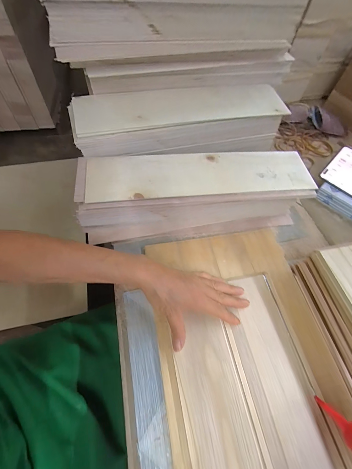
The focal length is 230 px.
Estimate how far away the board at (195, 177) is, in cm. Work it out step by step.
Endpoints: (75, 181), (308, 171)
Actual span ≈ 38.9 cm
Span in pixels = √((308 − 75)² + (181 − 171)²) = 233 px
Depth = focal length × actual span ÷ span in pixels = 230 × 38.9 ÷ 233 = 38.4 cm
